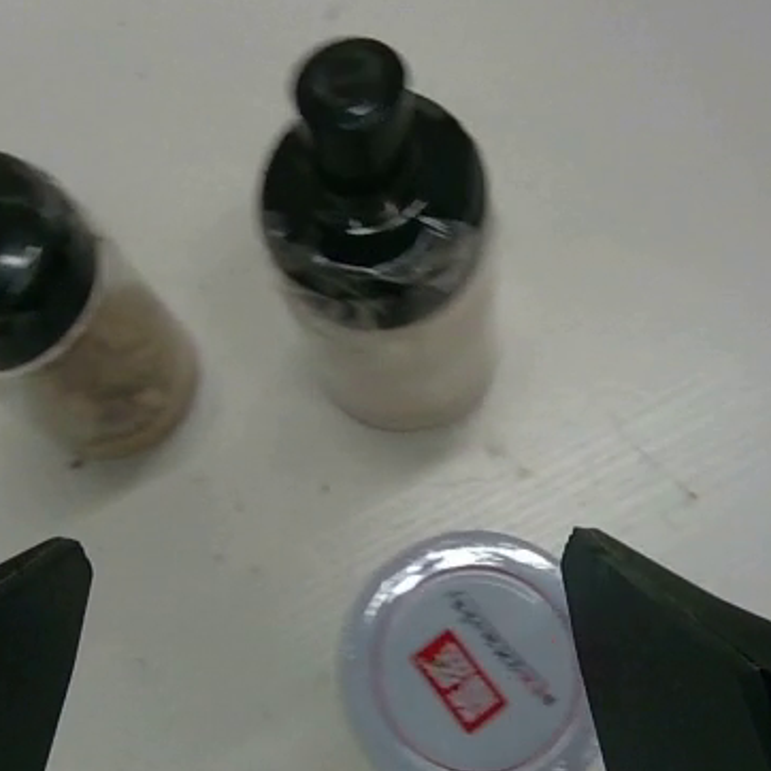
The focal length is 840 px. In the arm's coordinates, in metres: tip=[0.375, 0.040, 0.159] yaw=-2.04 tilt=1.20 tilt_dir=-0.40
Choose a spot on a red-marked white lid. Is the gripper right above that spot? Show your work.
Red-marked white lid: at (473, 669)
Spot straight below the gripper: (364, 591)
Offset right in the picture ≈ 0.023 m
Offset up in the picture ≈ -0.017 m
Picture right, in the arm's axes = (cos(yaw), sin(yaw)) = (cos(-2.04), sin(-2.04)) = (-0.452, -0.892)
Picture up, in the arm's axes = (-sin(yaw), cos(yaw)) = (0.892, -0.452)
Move = offset right × picture right + offset up × picture up = 0.023 × (-0.452, -0.892) + (-0.017) × (0.892, -0.452) = (-0.026, -0.013) m
Goal = tip + move = (0.375, 0.040) + (-0.026, -0.013) = (0.349, 0.027) m
Length of the move = √((-0.026)² + (-0.013)²) = 0.029 m
Lined up (within 0.02 m)? 0.029 ≥ 0.02, so no
